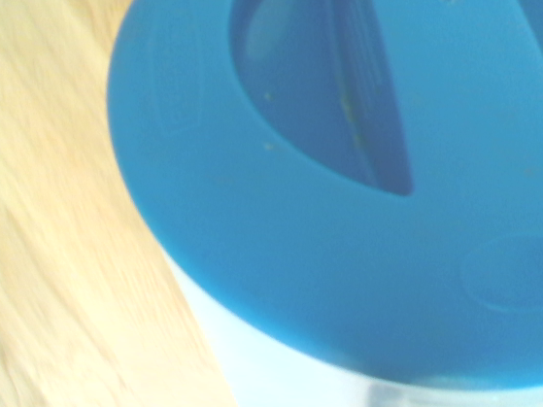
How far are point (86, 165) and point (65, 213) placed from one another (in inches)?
1.27

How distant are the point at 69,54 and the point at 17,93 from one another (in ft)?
0.127

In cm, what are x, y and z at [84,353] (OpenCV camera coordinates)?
(-11.8, 9.5, 37.7)

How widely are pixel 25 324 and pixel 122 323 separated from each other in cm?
5.9

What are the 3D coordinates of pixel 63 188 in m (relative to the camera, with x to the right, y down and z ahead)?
(-0.127, -0.009, 0.363)

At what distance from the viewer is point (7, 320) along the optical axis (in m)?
0.370

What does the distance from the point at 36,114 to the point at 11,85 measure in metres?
0.022

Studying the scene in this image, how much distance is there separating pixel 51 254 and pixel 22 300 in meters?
0.034

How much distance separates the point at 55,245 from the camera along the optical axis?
0.367m

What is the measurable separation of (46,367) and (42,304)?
0.041 m

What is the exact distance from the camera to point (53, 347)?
14.75 inches

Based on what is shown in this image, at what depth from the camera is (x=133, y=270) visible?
1.222 feet

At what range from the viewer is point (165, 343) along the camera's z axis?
37.7cm

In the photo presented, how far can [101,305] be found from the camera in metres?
0.374

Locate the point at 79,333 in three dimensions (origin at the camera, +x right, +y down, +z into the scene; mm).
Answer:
(-121, 82, 375)

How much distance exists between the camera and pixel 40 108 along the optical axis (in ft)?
1.171

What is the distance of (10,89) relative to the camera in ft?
1.166

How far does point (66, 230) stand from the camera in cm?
36.6
